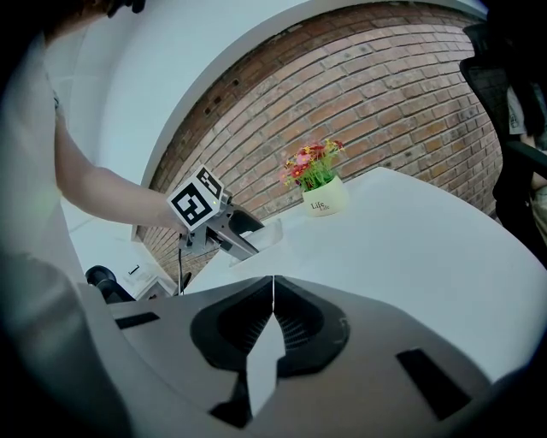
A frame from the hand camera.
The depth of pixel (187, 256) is 111.6cm.
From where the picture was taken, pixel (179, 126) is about 55.6cm away.
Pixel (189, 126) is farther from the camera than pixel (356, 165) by 10.8cm.
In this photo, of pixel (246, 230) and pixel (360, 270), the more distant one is pixel (246, 230).
